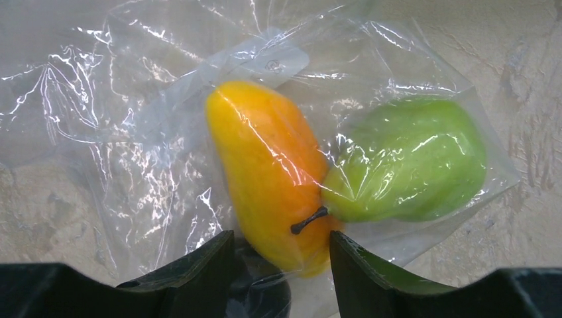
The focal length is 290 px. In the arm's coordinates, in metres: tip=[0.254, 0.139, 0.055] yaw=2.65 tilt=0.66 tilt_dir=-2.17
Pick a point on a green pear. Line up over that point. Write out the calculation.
Green pear: at (406, 175)
Spot straight below the gripper: (281, 233)
Offset right in the picture ≈ 0.055 m
Offset up in the picture ≈ 0.032 m
Picture right, in the arm's axes = (cos(yaw), sin(yaw)) = (cos(2.65), sin(2.65)) = (-0.882, 0.472)
Picture up, in the arm's axes = (-sin(yaw), cos(yaw)) = (-0.472, -0.882)
Move = offset right * picture right + offset up * picture up = 0.055 * (-0.882, 0.472) + 0.032 * (-0.472, -0.882) = (-0.064, -0.002) m
Goal = tip + move = (0.254, 0.139) + (-0.064, -0.002) = (0.190, 0.137) m
Length of the move = sqrt((-0.064)^2 + (-0.002)^2) = 0.064 m
Lined up before moving (within 0.02 m)? 0.064 >= 0.02, so no
